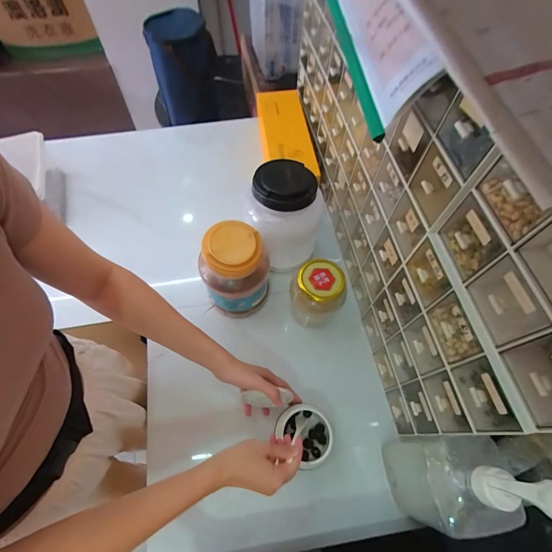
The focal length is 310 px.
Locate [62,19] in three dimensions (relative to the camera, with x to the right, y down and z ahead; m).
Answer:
(-1.168, -1.401, 1.675)

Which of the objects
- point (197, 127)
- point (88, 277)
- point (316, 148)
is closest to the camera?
point (88, 277)

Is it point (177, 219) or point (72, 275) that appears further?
point (177, 219)

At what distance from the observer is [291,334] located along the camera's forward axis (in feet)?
2.17

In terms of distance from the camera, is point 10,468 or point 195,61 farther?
point 195,61

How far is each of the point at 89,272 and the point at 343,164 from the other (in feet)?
1.70

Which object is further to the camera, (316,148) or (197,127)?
(197,127)

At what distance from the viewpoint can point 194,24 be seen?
0.90 m

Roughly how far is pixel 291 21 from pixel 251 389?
3.687ft

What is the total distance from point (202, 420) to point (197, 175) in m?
1.01

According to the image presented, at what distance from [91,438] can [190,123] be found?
1.02 m

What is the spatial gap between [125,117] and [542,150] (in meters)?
2.41

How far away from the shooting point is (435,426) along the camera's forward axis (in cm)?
44.9

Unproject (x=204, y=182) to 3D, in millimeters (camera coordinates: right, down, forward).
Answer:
(-302, -393, 1293)

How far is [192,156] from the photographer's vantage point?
3.999ft

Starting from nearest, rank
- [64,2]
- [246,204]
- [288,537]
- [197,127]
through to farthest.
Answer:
[288,537] → [197,127] → [246,204] → [64,2]

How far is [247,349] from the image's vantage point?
2.142 feet

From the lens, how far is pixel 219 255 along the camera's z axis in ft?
1.68

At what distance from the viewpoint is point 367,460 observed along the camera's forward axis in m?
0.55

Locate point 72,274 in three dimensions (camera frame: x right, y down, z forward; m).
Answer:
(-0.260, -0.001, 0.386)

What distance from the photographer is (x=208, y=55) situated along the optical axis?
3.160ft

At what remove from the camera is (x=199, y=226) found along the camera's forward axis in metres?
1.44

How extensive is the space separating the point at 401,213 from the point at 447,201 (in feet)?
0.37
